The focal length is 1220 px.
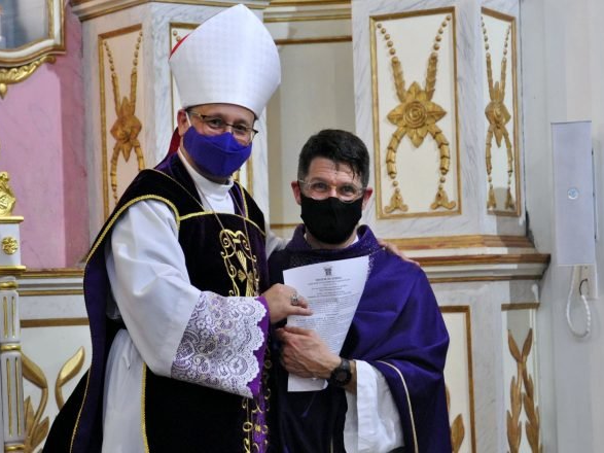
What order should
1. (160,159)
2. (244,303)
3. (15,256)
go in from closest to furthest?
(244,303)
(15,256)
(160,159)

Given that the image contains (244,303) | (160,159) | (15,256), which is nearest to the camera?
(244,303)

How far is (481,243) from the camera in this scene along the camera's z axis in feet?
16.2

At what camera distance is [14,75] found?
200 inches

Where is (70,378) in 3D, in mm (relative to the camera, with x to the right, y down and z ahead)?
(-883, 579, 4666)

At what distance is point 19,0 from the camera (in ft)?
16.8

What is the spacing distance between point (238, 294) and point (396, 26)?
236cm

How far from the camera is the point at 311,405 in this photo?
3.17 meters

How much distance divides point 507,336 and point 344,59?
1498 millimetres

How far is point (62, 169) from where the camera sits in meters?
5.20

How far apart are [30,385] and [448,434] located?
6.35 feet

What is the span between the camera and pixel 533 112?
5322 mm

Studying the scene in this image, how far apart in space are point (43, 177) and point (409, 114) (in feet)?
5.10

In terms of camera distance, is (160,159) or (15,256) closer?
(15,256)

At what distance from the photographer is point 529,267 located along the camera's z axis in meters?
5.08

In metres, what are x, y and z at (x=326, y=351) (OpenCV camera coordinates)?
(0.06, 0.31, 3.07)

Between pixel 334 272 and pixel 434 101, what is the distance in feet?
6.70

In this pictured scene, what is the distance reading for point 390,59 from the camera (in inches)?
201

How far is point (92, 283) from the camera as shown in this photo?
290 cm

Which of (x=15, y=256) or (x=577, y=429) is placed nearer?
(x=15, y=256)

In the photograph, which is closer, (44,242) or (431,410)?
(431,410)

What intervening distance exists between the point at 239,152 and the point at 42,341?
77.0 inches

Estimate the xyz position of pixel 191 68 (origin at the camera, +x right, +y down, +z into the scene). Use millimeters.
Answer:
(-281, -403, 3119)
